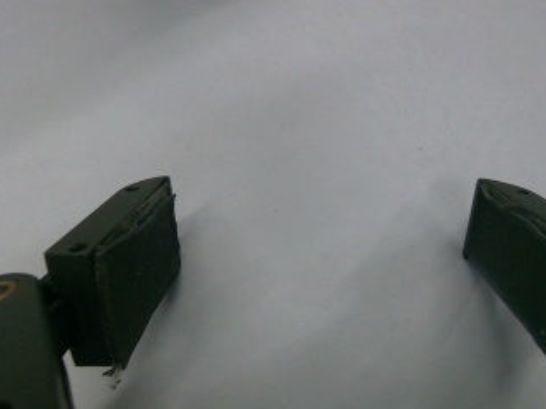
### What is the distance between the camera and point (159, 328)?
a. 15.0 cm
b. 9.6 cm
b

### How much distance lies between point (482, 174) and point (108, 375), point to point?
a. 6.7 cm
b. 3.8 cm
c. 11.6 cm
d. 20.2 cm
c

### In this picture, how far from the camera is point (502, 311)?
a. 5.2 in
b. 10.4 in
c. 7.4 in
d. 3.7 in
d

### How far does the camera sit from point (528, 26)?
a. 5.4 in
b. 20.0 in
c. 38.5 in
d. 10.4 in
a

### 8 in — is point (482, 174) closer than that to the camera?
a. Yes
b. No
a

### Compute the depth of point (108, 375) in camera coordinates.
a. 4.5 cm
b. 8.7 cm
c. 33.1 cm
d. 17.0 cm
b

